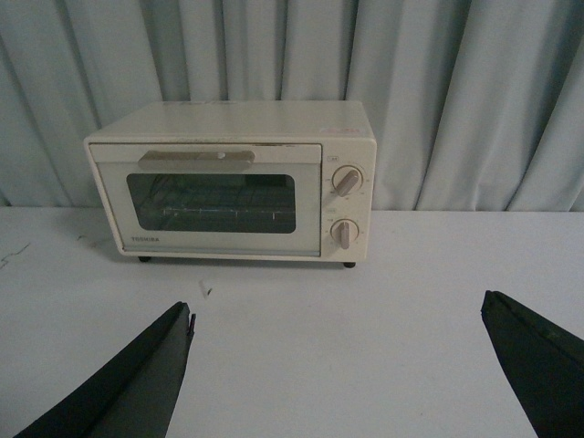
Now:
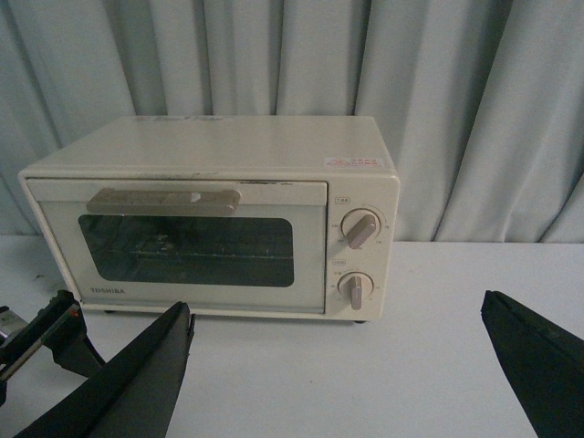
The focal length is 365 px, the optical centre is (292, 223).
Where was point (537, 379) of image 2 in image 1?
on the gripper
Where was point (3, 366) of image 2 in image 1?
moved
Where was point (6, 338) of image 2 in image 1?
moved
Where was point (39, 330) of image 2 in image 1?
moved
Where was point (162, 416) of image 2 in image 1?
on the gripper
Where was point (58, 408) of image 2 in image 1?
on the gripper
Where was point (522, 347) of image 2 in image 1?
on the gripper
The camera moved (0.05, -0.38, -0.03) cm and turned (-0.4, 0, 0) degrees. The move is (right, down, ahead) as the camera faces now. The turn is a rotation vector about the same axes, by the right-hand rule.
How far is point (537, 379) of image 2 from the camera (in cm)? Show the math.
In image 1: it moves with the camera, so can't triangulate
Depth by eye ≈ 8.1 cm
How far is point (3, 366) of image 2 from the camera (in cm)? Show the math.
In image 1: it moved, so can't triangulate
Depth by eye ≈ 25.6 cm
